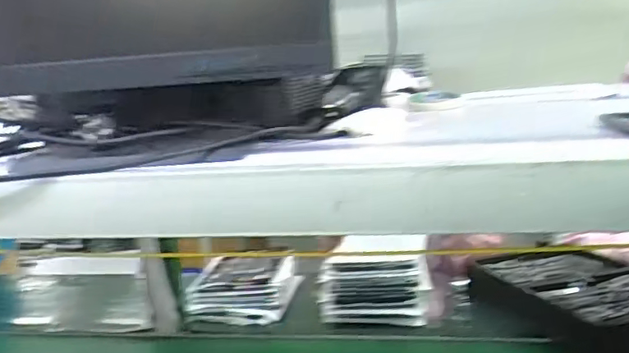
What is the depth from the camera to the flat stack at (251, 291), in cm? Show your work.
Edge pixels: (185, 288), (298, 287)
True size across the line of sight ≈ 25.5 cm
Apparent size = sqrt((298 - 185)^2 + (288 - 287)^2) = 113 px
Focal length ≈ 580 px
Distance from the camera = focal length * true size / apparent size = 580 * 25.5 / 113 = 130.9 cm
